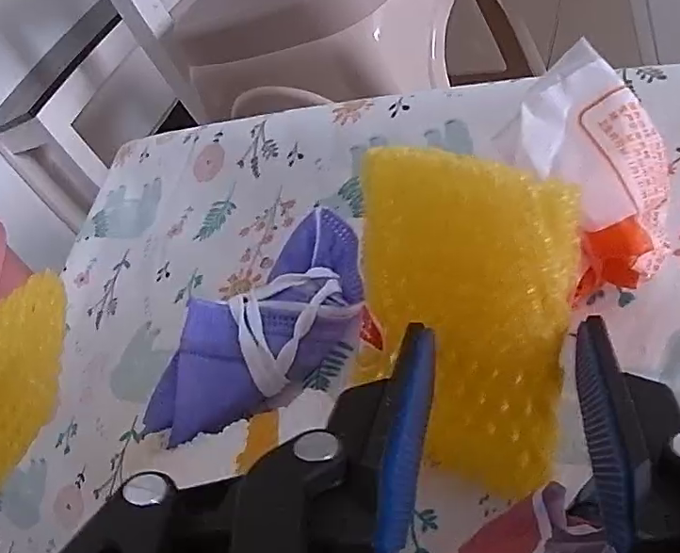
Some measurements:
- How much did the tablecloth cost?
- I can't tell the tablecloth's price from the photo.
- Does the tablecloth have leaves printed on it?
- Yes, the tablecloth has leaves printed on it.
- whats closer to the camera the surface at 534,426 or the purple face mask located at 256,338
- The surface at 534,426.
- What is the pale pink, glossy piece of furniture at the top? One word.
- Chair
